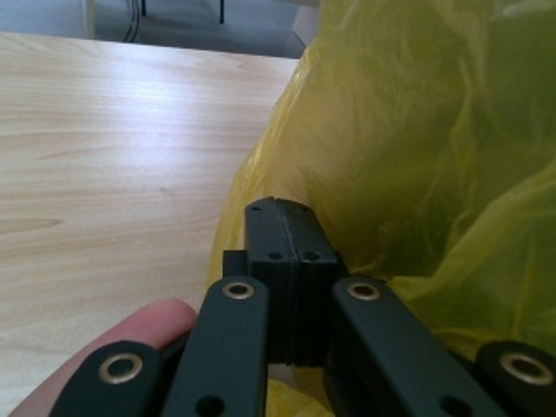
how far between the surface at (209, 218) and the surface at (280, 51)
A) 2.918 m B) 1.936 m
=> B
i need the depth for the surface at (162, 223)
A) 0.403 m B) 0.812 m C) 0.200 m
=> C
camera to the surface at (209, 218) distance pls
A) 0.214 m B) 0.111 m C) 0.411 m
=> A
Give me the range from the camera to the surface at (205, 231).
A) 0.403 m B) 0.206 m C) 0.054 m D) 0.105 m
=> B
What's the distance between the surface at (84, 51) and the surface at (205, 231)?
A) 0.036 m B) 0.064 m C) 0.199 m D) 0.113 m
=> C
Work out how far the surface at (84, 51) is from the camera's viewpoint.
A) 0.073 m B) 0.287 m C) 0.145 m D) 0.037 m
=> B
